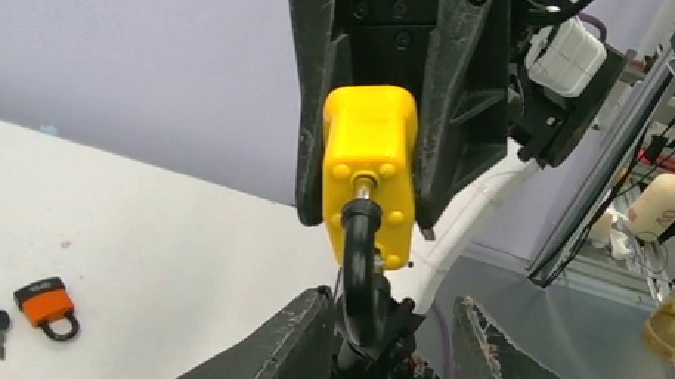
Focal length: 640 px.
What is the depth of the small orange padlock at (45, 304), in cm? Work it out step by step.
Real size: about 6.8 cm
Endpoints: (35, 282), (62, 341)
Size in pixels = sqrt((62 - 35)^2 + (341 - 282)^2) = 65 px
Depth = focal length * real size / size in pixels = 640 * 6.8 / 65 = 67.0 cm
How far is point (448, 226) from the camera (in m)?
0.618
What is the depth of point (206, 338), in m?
0.708
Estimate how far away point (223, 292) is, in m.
0.761
